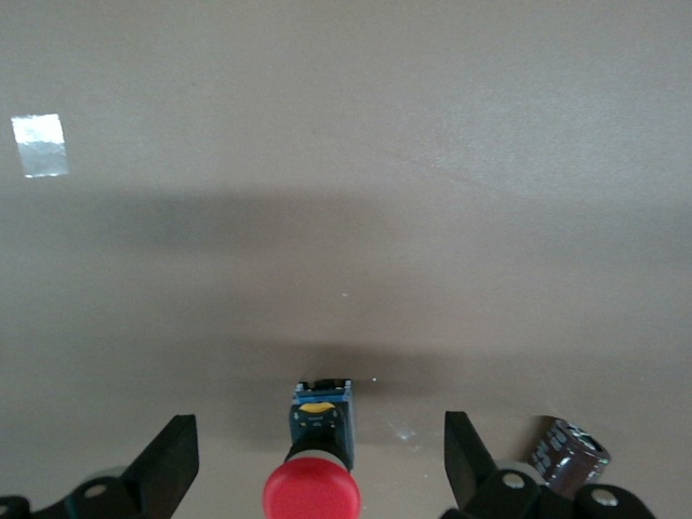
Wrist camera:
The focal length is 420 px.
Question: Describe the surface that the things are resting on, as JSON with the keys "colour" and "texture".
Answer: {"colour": "greyish beige", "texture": "smooth, slightly shiny"}

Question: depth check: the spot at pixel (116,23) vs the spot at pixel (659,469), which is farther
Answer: the spot at pixel (659,469)

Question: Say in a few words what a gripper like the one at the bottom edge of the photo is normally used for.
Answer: Grasping and holding objects

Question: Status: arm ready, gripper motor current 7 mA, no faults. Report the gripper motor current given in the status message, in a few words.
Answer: 7 mA

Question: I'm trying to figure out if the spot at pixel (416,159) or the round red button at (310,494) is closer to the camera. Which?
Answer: the round red button at (310,494)

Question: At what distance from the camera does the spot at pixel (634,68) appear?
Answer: 195 mm

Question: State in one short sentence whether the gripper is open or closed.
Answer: The gripper is open.

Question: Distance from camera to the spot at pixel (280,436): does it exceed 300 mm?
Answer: nope

